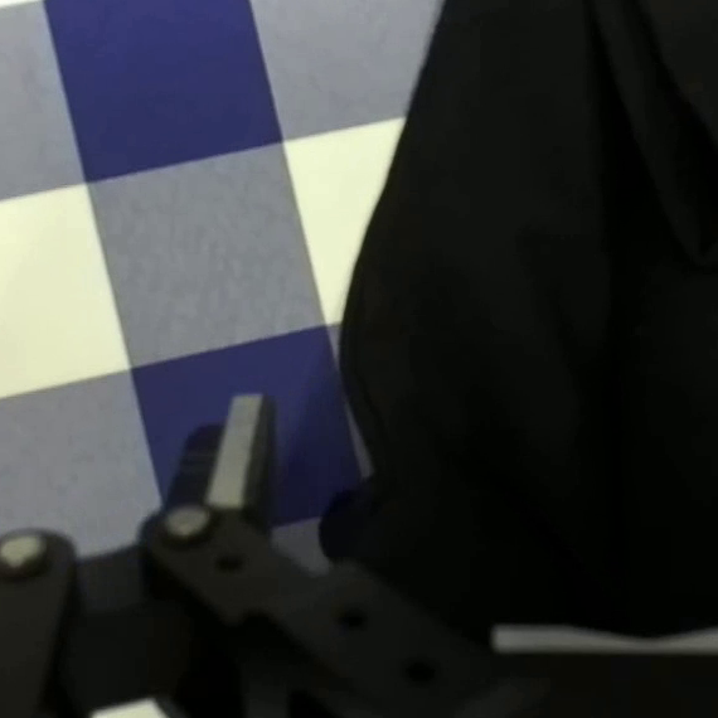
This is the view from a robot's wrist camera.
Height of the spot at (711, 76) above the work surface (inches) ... 1.3
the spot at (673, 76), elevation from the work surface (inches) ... 1.3
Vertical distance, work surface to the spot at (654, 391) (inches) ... 0.6
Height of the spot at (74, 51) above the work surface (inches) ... 0.0
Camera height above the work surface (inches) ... 7.7
